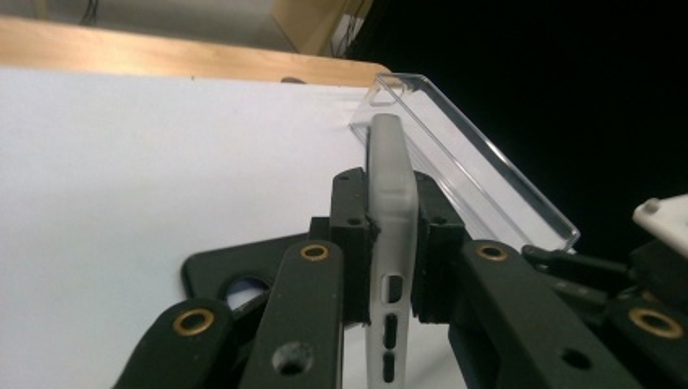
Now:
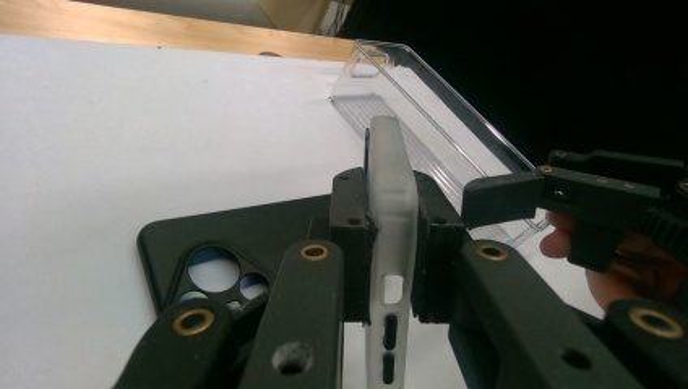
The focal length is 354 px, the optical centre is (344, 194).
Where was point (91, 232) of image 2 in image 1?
[139, 263]
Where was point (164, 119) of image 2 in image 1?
[199, 150]
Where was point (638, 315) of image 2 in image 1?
on the gripper
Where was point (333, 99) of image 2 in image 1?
[352, 126]
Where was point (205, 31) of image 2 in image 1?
[231, 58]
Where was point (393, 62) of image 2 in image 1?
[410, 89]
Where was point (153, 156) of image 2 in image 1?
[190, 187]
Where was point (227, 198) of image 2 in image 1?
[259, 228]
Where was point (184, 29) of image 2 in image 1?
[212, 57]
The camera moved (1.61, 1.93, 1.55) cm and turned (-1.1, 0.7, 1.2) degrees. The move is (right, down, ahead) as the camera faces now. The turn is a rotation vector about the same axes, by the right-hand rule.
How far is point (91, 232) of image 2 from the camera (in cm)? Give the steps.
In image 1: (139, 263)
Lens distortion: small
Without the rotation = (139, 263) rotated by (1.1, -0.7, -1.2) degrees = (135, 261)
Parallax in x = 135 − 91 = 44 px
Pixels from centre = 135 − 344 = -209 px
Depth = (focal length × move right − pixels from centre × move ahead) / parallax = (354 × 1.61 − (-209) × 1.55) / 44 = (569.94 − (-323.95)) / 44 = 893.89 / 44 = 20.3 cm
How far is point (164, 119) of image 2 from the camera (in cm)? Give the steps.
In image 1: (199, 150)
Lens distortion: small
Without the rotation = (199, 150) rotated by (1.1, -0.7, -1.2) degrees = (193, 146)
Parallax in x = 193 − 164 = 29 px
Pixels from centre = 193 − 344 = -151 px
Depth = (focal length × move right − pixels from centre × move ahead) / parallax = (354 × 1.61 − (-151) × 1.55) / 29 = (569.94 − (-234.05)) / 29 = 803.99 / 29 = 27.7 cm
